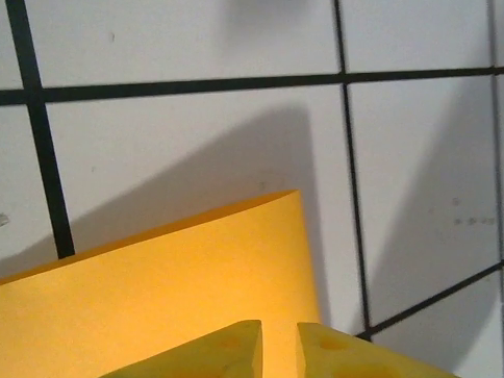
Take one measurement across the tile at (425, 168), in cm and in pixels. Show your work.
Actual size ≈ 9.5 cm
Opposite edges: (419, 80), (434, 294)
Apparent size = sqrt((434 - 419)^2 + (294 - 80)^2) = 215 px
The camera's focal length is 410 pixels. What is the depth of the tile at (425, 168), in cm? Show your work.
Distance = focal length * actual size / apparent size = 410 * 9.5 / 215 = 18.1 cm
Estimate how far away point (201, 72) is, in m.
0.120
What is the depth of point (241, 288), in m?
0.130
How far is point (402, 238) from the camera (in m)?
0.172
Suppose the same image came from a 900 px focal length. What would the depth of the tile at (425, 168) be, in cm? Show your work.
Distance = focal length * actual size / apparent size = 900 * 9.5 / 215 = 39.8 cm
